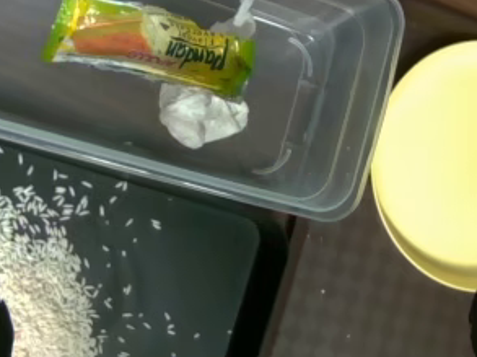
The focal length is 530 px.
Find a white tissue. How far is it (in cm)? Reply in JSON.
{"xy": [202, 118], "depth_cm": 34.4}
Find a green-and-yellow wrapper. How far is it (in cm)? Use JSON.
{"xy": [111, 35], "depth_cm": 33.7}
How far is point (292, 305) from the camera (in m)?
0.380
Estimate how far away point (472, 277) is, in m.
0.401
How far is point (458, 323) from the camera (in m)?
0.403
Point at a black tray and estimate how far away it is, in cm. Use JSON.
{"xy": [209, 266], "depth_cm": 37.3}
